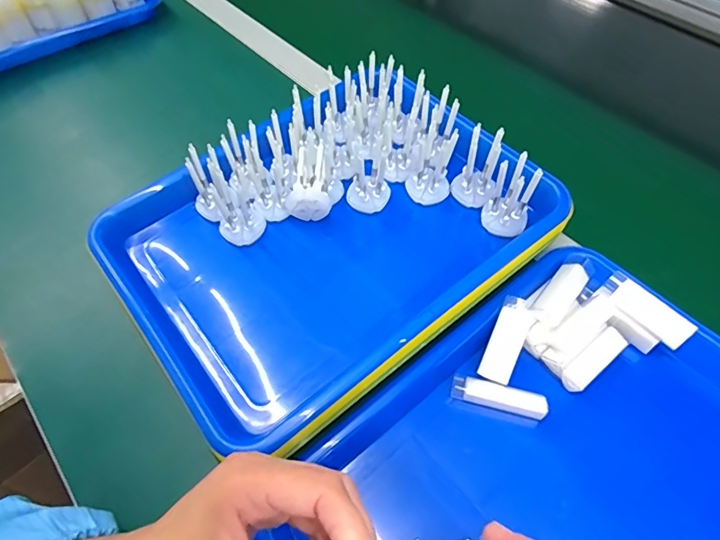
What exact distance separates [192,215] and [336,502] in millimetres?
304

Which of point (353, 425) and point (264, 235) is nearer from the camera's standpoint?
point (353, 425)

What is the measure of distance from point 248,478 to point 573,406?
0.269 metres

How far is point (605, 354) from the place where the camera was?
1.160 ft

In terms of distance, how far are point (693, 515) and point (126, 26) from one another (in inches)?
30.82

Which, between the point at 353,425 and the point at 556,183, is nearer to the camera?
the point at 353,425

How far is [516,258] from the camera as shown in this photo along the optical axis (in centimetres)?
35.8

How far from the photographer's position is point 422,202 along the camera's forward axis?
41.4cm

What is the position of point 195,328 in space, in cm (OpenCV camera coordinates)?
(-12.5, 4.5, 34.9)

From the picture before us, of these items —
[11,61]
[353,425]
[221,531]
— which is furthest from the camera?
[11,61]

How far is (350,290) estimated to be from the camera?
37.4 centimetres

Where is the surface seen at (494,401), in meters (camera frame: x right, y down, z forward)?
(0.095, 0.094, 0.342)

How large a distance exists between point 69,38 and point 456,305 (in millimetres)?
600

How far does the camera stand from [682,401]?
0.358 metres

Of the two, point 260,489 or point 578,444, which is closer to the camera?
point 260,489

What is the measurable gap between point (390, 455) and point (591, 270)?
0.698ft

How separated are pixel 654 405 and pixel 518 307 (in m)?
0.123

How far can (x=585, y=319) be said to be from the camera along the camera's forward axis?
14.31 inches

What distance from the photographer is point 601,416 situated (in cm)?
36.4

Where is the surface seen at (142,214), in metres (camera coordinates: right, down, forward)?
(-0.189, -0.048, 0.396)

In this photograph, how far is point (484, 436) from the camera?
344mm

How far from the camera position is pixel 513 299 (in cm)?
36.1

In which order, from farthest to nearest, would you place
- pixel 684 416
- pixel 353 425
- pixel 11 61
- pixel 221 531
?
pixel 11 61 → pixel 684 416 → pixel 353 425 → pixel 221 531
